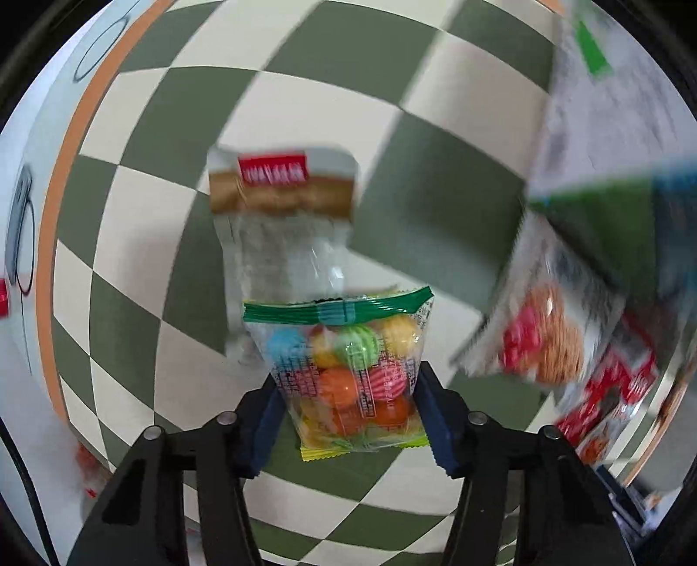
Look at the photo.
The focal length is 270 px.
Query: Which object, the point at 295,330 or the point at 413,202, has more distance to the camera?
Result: The point at 413,202
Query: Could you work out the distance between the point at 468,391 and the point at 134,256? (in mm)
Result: About 197 mm
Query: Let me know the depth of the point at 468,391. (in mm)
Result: About 123 mm
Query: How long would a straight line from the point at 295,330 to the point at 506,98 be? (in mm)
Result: About 158 mm
